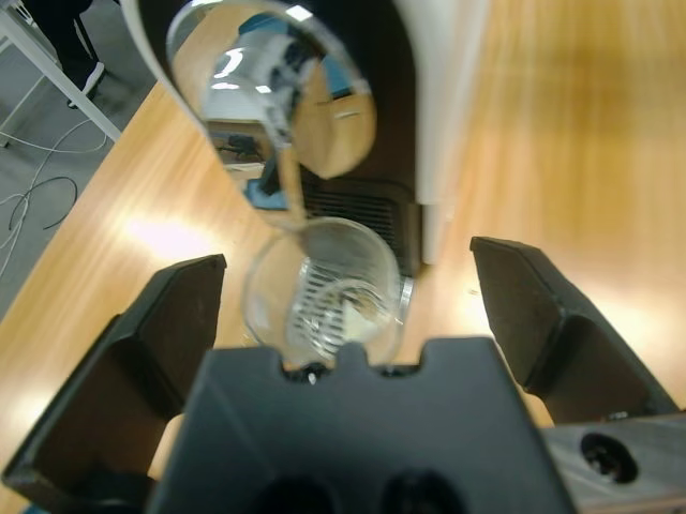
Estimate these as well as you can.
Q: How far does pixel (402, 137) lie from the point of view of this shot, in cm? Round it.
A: ~11 cm
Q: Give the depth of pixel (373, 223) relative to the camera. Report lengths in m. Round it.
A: ~0.17 m
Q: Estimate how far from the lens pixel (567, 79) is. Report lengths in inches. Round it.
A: ~12 in
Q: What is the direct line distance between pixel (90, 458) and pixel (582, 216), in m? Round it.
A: ~0.30 m
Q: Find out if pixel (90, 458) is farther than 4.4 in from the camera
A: nope
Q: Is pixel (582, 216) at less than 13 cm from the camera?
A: nope
